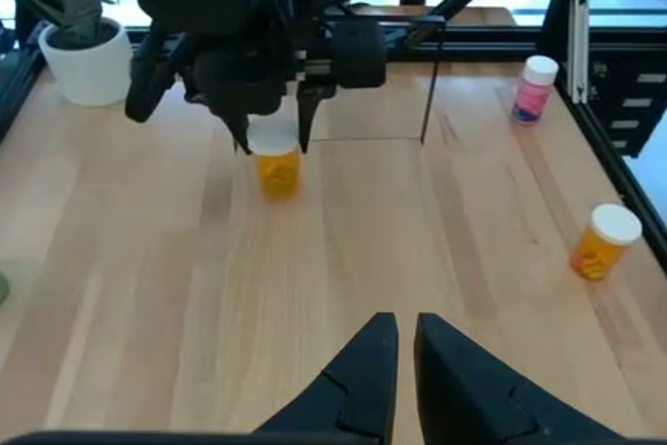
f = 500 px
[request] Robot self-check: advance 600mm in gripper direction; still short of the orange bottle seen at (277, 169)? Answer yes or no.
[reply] no
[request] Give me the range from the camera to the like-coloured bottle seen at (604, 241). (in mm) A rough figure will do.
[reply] 457
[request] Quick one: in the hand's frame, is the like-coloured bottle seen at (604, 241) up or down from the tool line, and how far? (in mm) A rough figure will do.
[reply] 94 down
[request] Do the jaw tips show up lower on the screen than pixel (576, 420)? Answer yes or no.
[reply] no
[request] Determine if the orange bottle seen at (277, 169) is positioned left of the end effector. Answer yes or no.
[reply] yes
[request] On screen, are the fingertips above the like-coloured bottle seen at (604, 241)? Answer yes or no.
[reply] no
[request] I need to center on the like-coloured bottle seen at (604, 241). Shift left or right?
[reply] right
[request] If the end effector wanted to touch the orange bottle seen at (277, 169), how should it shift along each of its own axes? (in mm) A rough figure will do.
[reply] 89 left, then 32 down, then 357 forward
